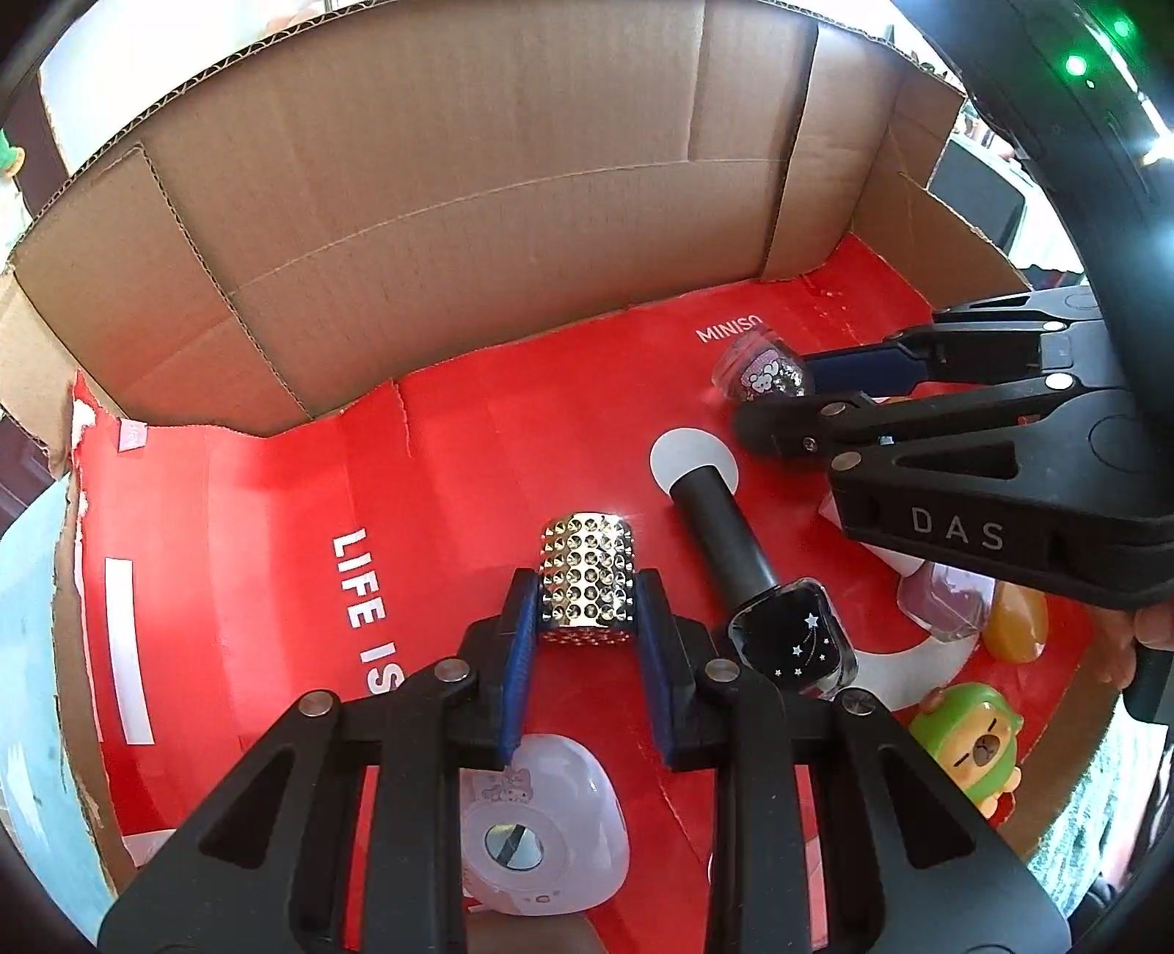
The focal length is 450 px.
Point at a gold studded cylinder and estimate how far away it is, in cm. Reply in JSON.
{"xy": [587, 565], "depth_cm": 11.1}
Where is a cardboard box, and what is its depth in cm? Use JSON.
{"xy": [478, 243], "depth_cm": 13.2}
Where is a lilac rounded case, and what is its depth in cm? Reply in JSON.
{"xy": [543, 821], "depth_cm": 7.6}
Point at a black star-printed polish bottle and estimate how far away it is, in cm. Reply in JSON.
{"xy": [795, 646], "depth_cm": 10.0}
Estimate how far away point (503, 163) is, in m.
0.111
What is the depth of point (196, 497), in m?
0.114
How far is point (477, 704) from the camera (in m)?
0.073
